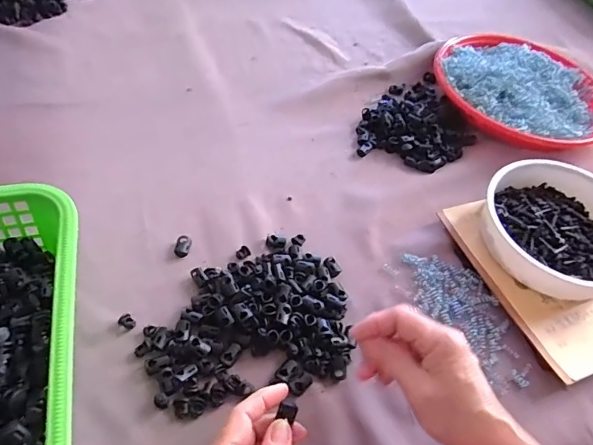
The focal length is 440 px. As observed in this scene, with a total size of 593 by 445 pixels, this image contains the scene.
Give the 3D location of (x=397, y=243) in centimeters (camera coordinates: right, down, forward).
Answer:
(11.0, 2.3, 48.0)

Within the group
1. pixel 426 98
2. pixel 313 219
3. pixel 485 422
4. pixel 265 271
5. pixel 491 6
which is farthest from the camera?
pixel 491 6

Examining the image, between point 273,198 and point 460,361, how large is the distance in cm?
27.7

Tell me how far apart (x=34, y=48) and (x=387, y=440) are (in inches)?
25.71

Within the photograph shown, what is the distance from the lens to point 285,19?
0.742 meters

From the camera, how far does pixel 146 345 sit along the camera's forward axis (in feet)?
1.214

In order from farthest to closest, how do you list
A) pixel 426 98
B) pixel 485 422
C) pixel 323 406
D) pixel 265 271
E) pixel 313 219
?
pixel 426 98
pixel 313 219
pixel 265 271
pixel 323 406
pixel 485 422

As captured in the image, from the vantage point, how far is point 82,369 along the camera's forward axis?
1.169ft

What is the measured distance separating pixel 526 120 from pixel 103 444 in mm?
589

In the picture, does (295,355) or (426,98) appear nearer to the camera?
(295,355)

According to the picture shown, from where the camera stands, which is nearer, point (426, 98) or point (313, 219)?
point (313, 219)

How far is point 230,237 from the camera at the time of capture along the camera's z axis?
0.454 metres

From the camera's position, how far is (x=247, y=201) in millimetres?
489

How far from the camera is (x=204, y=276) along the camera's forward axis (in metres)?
0.414

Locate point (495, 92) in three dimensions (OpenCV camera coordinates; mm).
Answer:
(271, -177, 596)

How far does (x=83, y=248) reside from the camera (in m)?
0.426

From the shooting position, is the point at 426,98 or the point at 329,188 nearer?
the point at 329,188

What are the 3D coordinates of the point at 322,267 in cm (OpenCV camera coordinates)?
(2.6, 4.5, 44.1)

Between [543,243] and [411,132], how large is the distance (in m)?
0.205

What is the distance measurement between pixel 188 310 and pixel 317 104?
1.136 ft

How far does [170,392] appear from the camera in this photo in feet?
1.152

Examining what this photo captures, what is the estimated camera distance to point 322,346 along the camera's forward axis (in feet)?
1.253

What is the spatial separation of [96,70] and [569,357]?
0.649 metres
